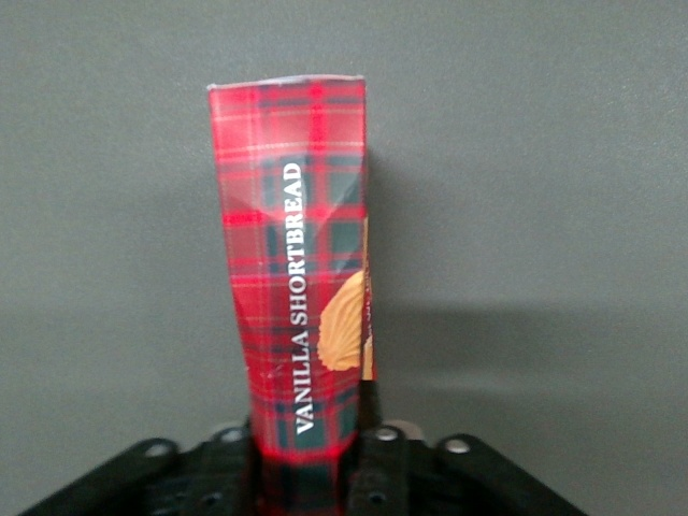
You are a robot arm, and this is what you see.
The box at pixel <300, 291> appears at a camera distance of 4.0 inches.
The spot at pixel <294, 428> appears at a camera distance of 4.3 inches.
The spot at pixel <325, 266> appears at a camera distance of 4.0 inches.
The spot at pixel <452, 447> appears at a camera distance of 4.2 inches.
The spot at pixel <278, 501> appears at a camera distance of 4.5 inches.
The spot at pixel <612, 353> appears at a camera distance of 8.3 inches.
